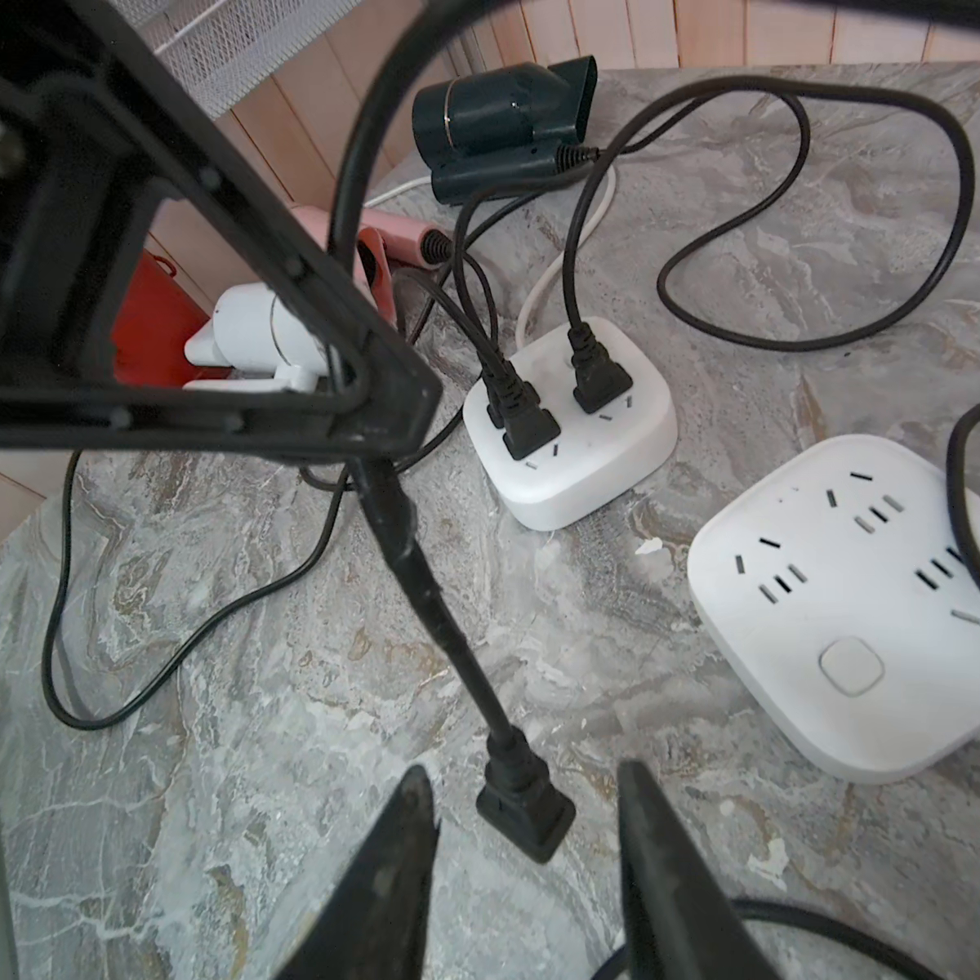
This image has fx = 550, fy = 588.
Input: Find the depth of the white power strip @ <583, 475>. Reply in plain English.
Output: Its depth is about 254 millimetres.
Input: Sideways distance, fingertips to the white power strip @ <583, 475>? Reply in plain English.
Output: 23 millimetres right to line up with the white power strip @ <583, 475>.
